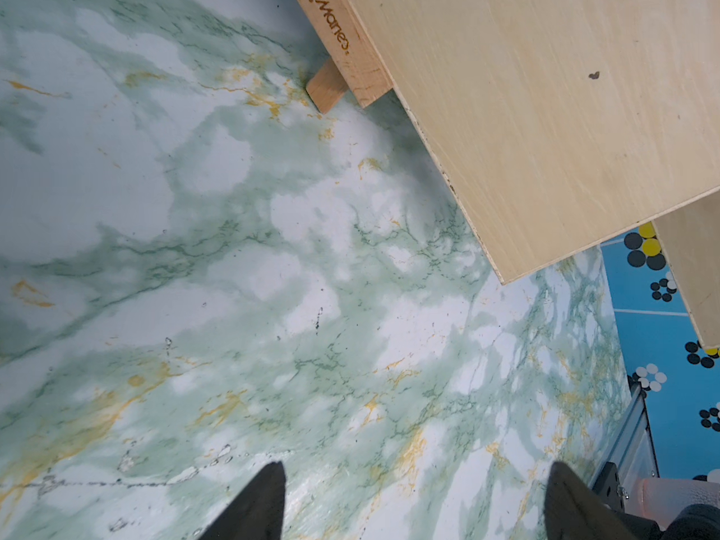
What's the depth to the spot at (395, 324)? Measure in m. about 0.257 meters
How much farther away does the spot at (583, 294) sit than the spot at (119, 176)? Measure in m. about 0.326 meters
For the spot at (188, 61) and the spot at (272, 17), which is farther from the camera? the spot at (272, 17)
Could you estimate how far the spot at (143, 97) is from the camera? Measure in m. about 0.179 meters
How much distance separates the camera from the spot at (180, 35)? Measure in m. about 0.193 meters
